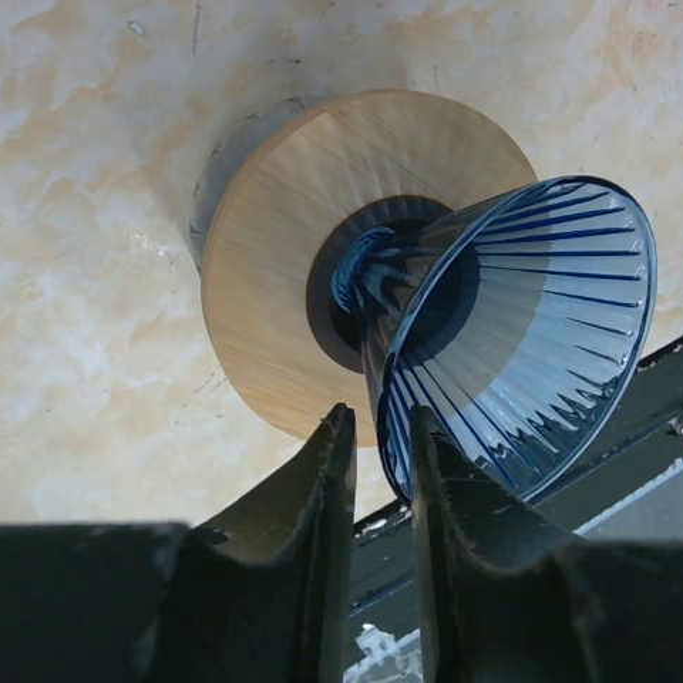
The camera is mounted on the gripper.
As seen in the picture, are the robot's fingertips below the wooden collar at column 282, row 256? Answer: Yes.
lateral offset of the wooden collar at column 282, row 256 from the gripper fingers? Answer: Looks like 2.9 cm to the left.
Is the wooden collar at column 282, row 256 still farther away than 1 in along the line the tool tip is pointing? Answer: yes
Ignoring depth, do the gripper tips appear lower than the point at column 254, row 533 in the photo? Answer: No.
